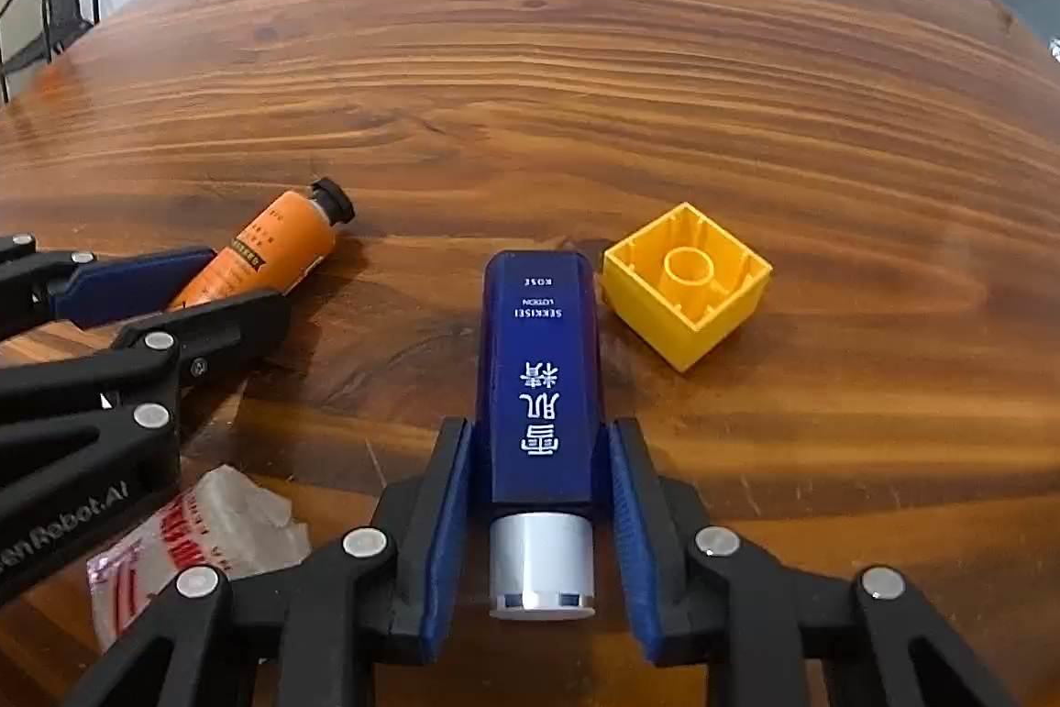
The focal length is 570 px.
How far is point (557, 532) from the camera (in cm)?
9.9
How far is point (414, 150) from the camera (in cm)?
20.6
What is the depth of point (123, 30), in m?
0.365
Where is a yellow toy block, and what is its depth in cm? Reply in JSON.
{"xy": [683, 281], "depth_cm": 13.2}
